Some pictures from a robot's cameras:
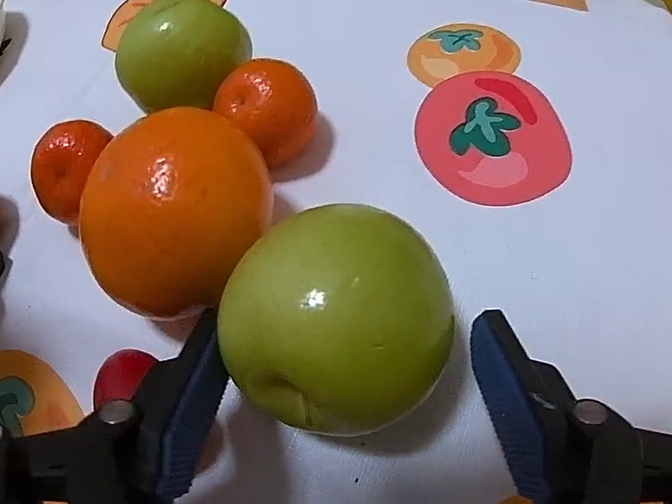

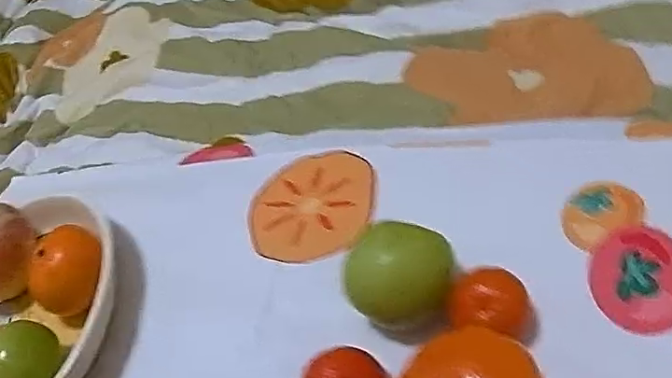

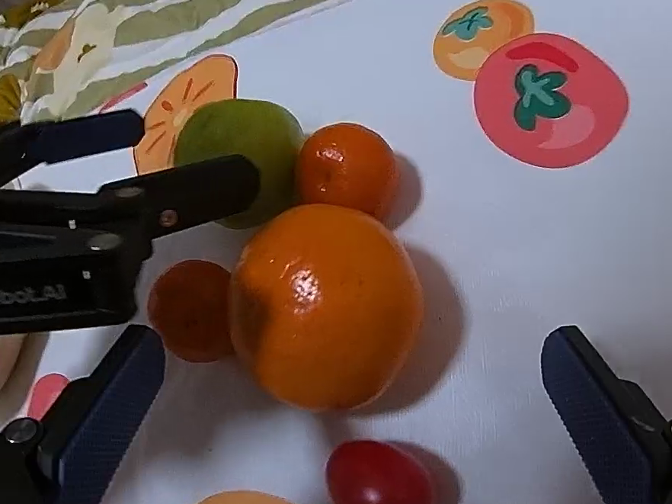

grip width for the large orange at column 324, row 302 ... 0.055 metres
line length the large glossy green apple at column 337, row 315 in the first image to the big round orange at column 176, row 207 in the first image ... 0.050 metres
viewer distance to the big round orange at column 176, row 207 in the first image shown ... 0.109 metres
